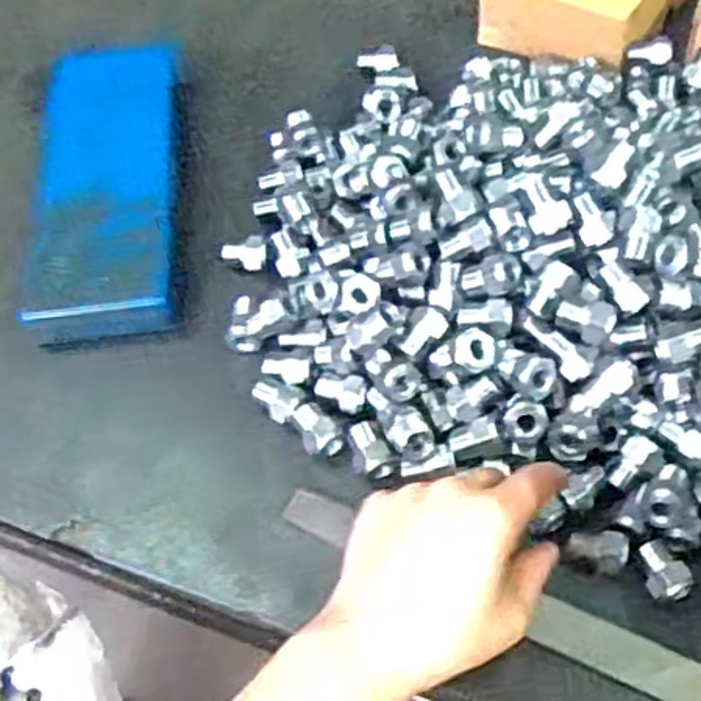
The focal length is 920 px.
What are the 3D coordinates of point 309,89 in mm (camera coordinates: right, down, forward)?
(-30, -199, 722)

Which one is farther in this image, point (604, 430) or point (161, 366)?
point (161, 366)

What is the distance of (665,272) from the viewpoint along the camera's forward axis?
48.1 centimetres

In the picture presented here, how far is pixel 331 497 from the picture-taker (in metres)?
0.499

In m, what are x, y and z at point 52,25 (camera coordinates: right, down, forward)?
(-0.243, -0.264, 0.783)

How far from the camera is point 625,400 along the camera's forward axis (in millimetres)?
465

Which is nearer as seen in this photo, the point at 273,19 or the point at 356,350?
the point at 356,350

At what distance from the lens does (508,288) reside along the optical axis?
0.491 m

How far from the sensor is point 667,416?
1.524 ft

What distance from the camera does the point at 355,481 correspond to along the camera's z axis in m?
0.504

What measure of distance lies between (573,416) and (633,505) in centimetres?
5.4

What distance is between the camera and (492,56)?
68.4cm

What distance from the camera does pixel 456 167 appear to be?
0.527 metres

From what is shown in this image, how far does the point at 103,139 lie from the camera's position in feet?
2.120

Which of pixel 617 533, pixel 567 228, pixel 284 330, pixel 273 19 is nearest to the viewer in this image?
pixel 617 533

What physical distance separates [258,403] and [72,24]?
0.432 m

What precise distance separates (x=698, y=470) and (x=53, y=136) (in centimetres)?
46.4

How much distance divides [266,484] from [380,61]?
1.144ft

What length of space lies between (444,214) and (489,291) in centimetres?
5.4

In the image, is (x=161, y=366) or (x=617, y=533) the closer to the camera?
(x=617, y=533)

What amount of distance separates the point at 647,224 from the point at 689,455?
0.404 ft

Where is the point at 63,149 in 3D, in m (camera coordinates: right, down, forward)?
(-0.190, -0.133, 0.629)

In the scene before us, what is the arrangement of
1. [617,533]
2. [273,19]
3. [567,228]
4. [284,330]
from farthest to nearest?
[273,19], [284,330], [567,228], [617,533]
